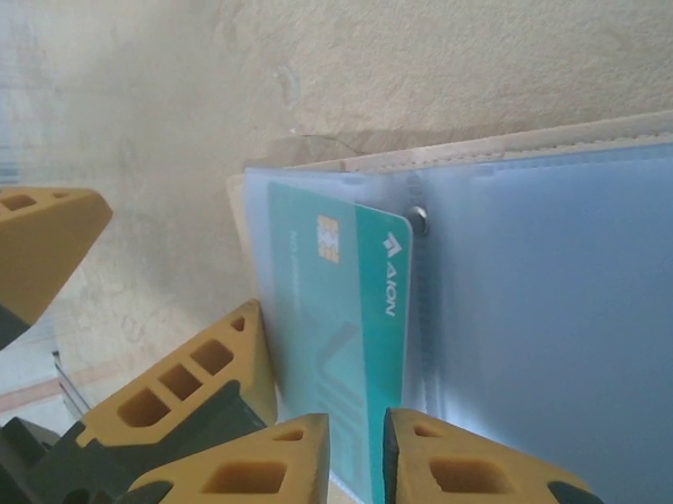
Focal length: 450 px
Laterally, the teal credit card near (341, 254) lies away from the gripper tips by 0.5 cm left.
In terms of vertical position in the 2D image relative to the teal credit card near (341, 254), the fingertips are further down.
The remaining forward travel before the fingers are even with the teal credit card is 3.0 cm.
